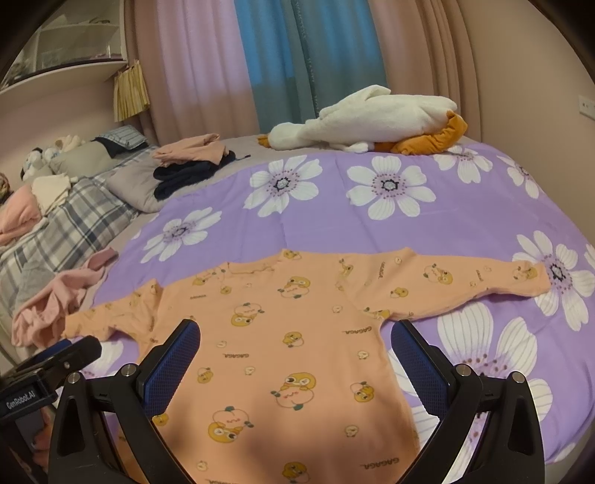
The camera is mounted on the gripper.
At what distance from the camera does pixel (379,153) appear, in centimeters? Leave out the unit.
61.7

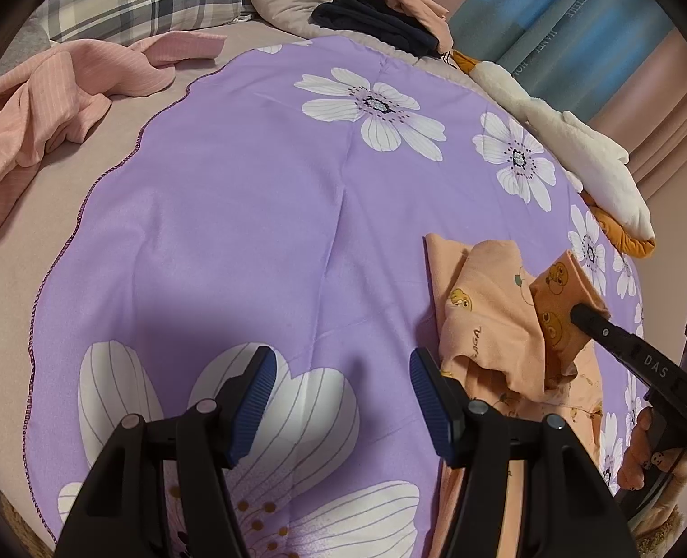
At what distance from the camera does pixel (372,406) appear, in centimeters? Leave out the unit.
14.6

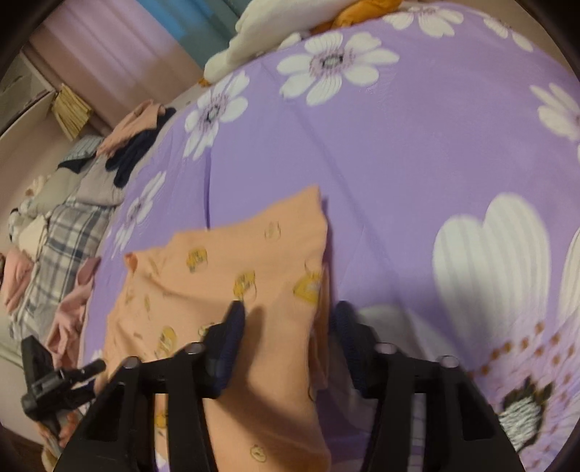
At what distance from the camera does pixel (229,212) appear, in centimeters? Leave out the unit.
23.3

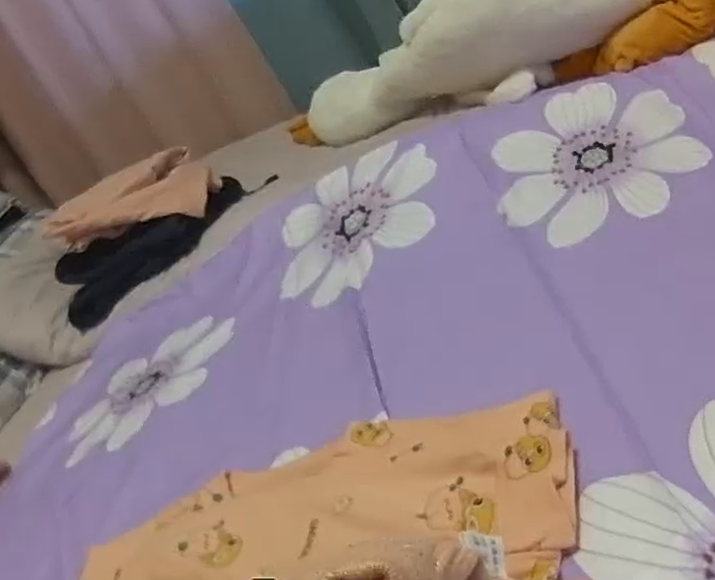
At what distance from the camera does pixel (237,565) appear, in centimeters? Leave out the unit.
36.6

